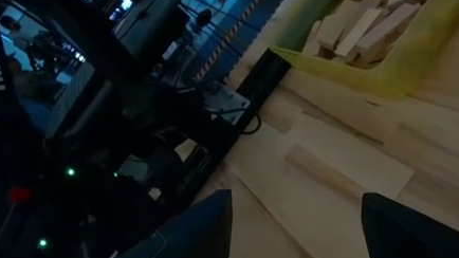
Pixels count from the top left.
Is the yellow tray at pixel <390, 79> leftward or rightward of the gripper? Easy: right.
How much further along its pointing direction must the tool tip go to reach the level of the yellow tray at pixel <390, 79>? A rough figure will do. The yellow tray at pixel <390, 79> is 268 millimetres ahead.
